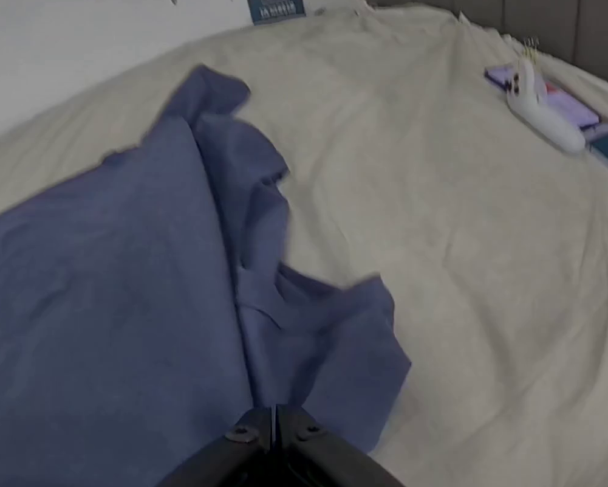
Given the spot at (518, 414) and the spot at (251, 189), return the one farther from the camera.
The spot at (251, 189).
Range to the spot at (378, 357)? [cm]
17.3 cm.
Taking depth into account, what's the distance between the spot at (514, 185) and the spot at (251, 189)? [cm]
22.5 cm.
From where this photo was taken, how far away is the spot at (547, 456)? [cm]
12.6 cm.
Between the spot at (328, 238) and the spot at (302, 334), which is at greater depth?
The spot at (328, 238).
